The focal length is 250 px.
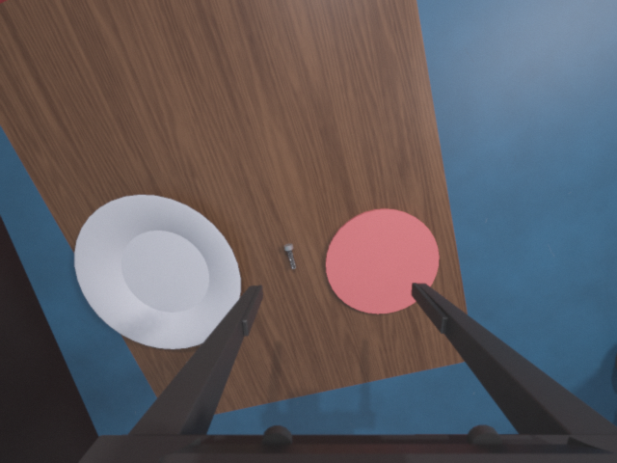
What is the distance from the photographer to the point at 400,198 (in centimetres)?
19.7

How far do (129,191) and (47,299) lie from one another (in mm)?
143

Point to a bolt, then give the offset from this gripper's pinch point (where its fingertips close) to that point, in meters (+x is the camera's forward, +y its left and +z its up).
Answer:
[290, 255], offset (0.089, 0.029, 0.008)

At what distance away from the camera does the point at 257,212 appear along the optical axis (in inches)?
8.05

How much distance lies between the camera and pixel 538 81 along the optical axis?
173mm

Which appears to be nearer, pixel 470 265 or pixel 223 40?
pixel 223 40

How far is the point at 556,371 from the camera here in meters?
0.235

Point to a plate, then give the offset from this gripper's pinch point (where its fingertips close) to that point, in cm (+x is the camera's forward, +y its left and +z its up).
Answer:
(156,271), offset (9.9, 14.8, -0.7)

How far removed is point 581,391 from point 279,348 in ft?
0.976

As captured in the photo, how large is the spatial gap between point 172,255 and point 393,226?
7.44 inches

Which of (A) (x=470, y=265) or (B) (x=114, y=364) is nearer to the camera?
(A) (x=470, y=265)

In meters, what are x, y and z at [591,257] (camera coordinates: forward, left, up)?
(0.205, -0.235, -0.021)

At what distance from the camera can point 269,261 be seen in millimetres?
216

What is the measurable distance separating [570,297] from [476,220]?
4.49 inches

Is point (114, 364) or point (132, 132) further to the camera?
point (114, 364)

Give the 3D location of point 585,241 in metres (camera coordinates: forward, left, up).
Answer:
(0.201, -0.227, -0.008)

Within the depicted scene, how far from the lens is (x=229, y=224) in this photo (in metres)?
0.208

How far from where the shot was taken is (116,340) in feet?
0.801

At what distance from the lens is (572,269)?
0.208 meters

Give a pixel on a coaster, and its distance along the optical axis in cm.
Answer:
(381, 260), 20.7 cm
